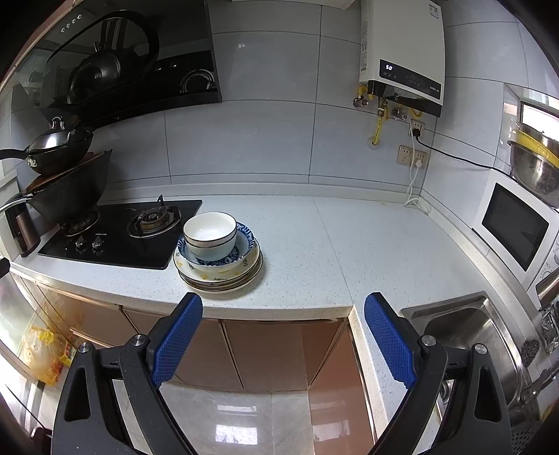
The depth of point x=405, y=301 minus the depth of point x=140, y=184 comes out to -41 centimetres.
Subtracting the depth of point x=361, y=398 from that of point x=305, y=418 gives 43 centimetres.
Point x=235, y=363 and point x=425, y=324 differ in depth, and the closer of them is point x=425, y=324.
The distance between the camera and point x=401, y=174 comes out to 95 centimetres.
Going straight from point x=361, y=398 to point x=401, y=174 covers 102 centimetres.
